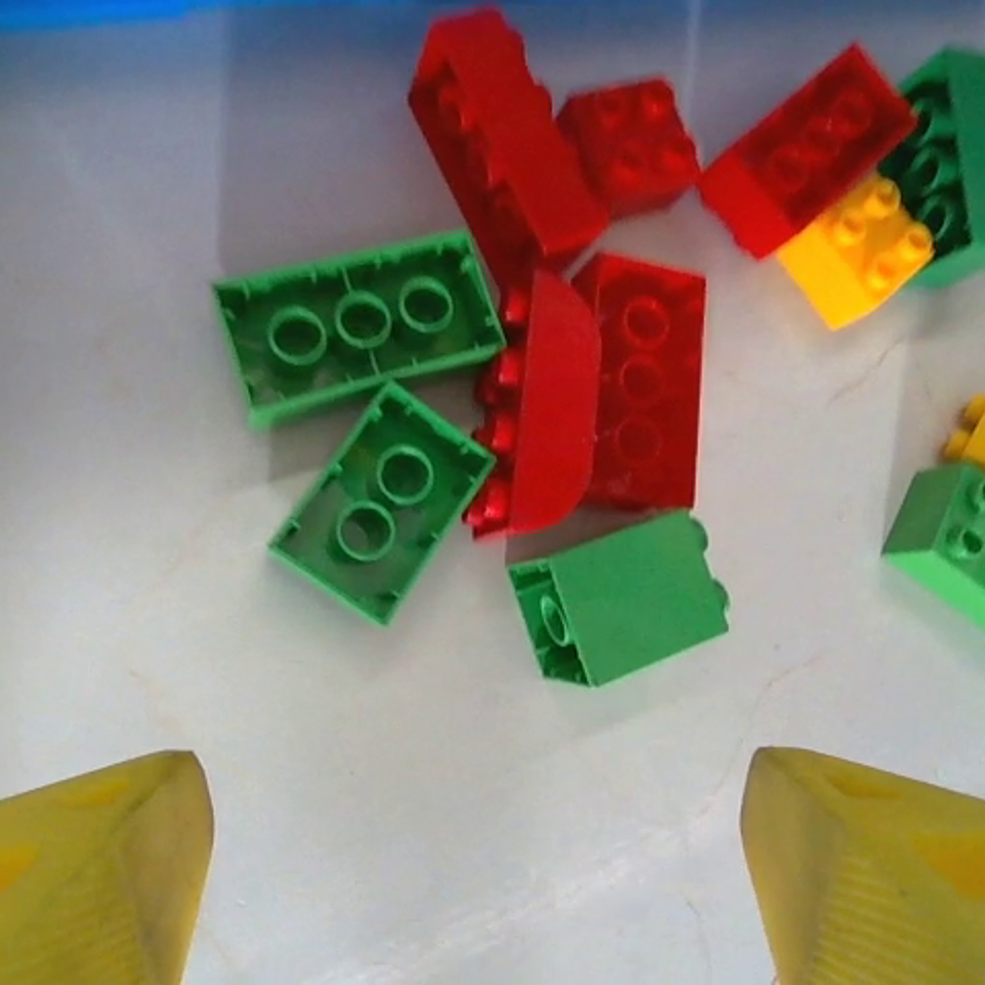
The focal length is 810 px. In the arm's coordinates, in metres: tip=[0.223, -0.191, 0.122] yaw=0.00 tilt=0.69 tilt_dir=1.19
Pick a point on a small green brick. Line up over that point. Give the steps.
Small green brick: at (364, 532)
Spot straight below the gripper: (347, 713)
Error right in the image ~ 0.001 m
Error up in the image ~ 0.043 m
Image right, in the arm's axes = (cos(yaw), sin(yaw)) = (cos(0.00), sin(0.00)) = (1.000, 0.000)
Image up, in the arm's axes = (-sin(yaw), cos(yaw)) = (0.000, 1.000)
Move = error right * image right + error up * image up = 0.001 * (1.000, 0.000) + 0.043 * (0.000, 1.000) = (0.001, 0.043) m
Target = tip + move = (0.223, -0.191) + (0.001, 0.043) = (0.224, -0.148) m
Length of the move = sqrt(0.001**2 + 0.043**2) = 0.043 m
Lined up before moving (within 0.02 m)? 0.043 >= 0.02, so no
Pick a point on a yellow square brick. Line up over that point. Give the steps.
Yellow square brick: at (864, 245)
Spot straight below the gripper: (347, 713)
Error right in the image ~ 0.146 m
Error up in the image ~ 0.129 m
Image right, in the arm's axes = (cos(yaw), sin(yaw)) = (cos(0.00), sin(0.00)) = (1.000, 0.000)
Image up, in the arm's axes = (-sin(yaw), cos(yaw)) = (0.000, 1.000)
Move = error right * image right + error up * image up = 0.146 * (1.000, 0.000) + 0.129 * (0.000, 1.000) = (0.146, 0.129) m
Target = tip + move = (0.223, -0.191) + (0.146, 0.129) = (0.369, -0.062) m
Length of the move = sqrt(0.146**2 + 0.129**2) = 0.195 m
Lined up before moving (within 0.02 m)? 0.195 >= 0.02, so no
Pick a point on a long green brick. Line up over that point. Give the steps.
Long green brick: at (951, 169)
Spot straight below the gripper: (347, 713)
Error right in the image ~ 0.177 m
Error up in the image ~ 0.155 m
Image right, in the arm's axes = (cos(yaw), sin(yaw)) = (cos(0.00), sin(0.00)) = (1.000, 0.000)
Image up, in the arm's axes = (-sin(yaw), cos(yaw)) = (0.000, 1.000)
Move = error right * image right + error up * image up = 0.177 * (1.000, 0.000) + 0.155 * (0.000, 1.000) = (0.177, 0.155) m
Target = tip + move = (0.223, -0.191) + (0.177, 0.155) = (0.400, -0.036) m
Length of the move = sqrt(0.177**2 + 0.155**2) = 0.235 m
Lined up before moving (within 0.02 m)? 0.235 >= 0.02, so no
